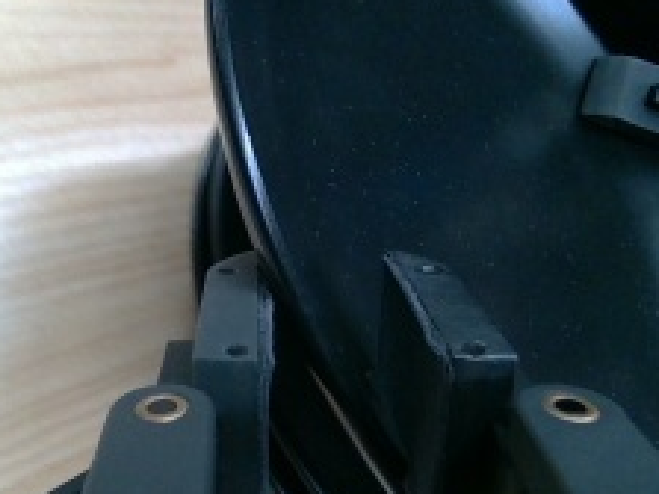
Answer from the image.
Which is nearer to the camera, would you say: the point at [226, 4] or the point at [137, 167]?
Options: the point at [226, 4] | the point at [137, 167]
the point at [226, 4]

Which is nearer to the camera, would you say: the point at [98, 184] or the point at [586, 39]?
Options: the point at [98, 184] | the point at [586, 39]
the point at [98, 184]

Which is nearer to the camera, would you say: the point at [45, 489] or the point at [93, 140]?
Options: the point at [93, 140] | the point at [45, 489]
the point at [45, 489]

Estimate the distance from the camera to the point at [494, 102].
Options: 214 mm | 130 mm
214 mm

